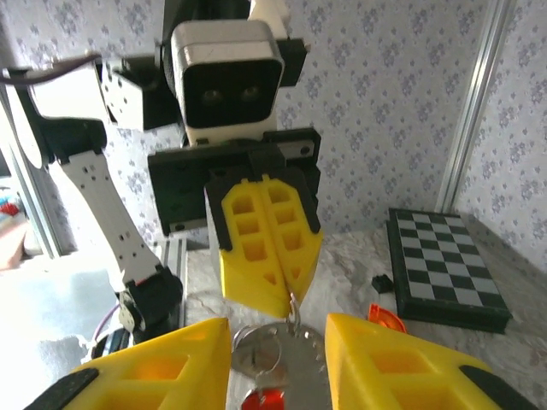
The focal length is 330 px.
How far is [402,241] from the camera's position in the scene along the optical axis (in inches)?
29.88

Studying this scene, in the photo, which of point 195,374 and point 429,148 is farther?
point 429,148

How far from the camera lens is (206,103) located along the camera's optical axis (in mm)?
148

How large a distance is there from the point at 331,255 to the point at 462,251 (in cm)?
28.4

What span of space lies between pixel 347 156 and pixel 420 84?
0.236 metres

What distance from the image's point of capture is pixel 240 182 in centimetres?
17.1

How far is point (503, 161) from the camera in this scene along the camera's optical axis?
0.775 m

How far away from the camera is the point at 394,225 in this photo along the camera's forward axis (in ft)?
2.706

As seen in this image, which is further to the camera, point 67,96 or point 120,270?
point 120,270

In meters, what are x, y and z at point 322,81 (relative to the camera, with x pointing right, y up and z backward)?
(0.105, 0.272, -0.731)

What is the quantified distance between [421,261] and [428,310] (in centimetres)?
12.8

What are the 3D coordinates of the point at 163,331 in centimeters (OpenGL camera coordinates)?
(-16.9, -19.3, -50.6)

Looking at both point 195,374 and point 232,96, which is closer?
point 195,374

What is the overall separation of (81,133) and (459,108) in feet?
2.750

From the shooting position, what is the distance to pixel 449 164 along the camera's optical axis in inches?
35.64

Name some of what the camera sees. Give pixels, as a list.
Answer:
- silvery keyring [299,352]
- red-headed key [265,399]

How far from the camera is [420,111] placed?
817mm

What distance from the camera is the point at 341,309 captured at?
2.064 ft
